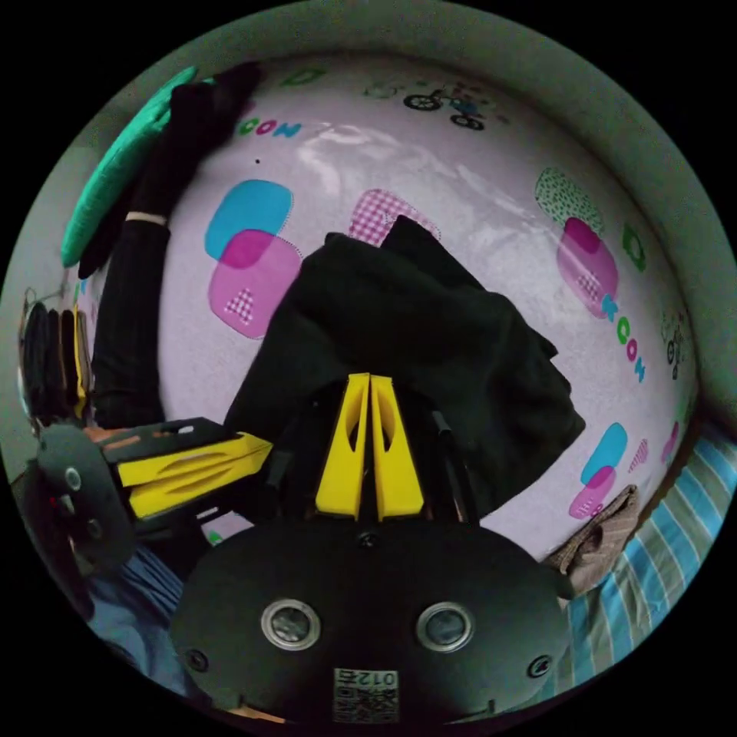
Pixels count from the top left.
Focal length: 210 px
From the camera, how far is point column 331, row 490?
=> 6.2 cm.
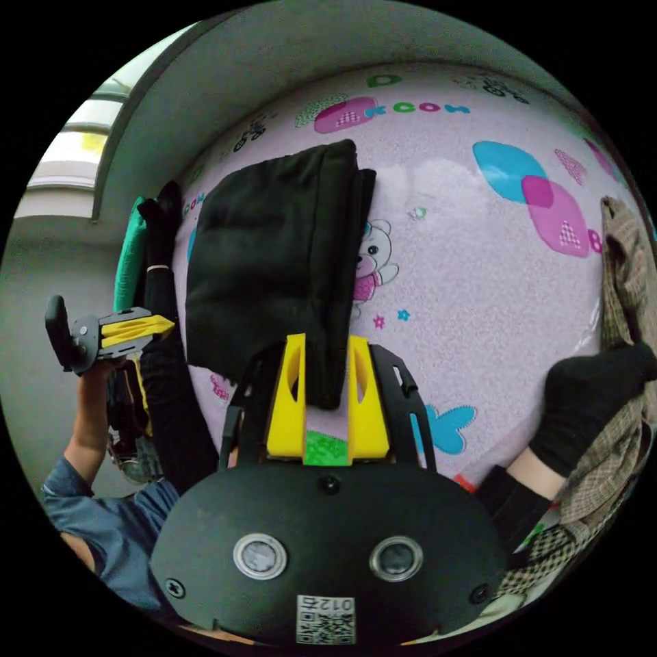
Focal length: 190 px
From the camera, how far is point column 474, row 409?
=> 17.7 cm.
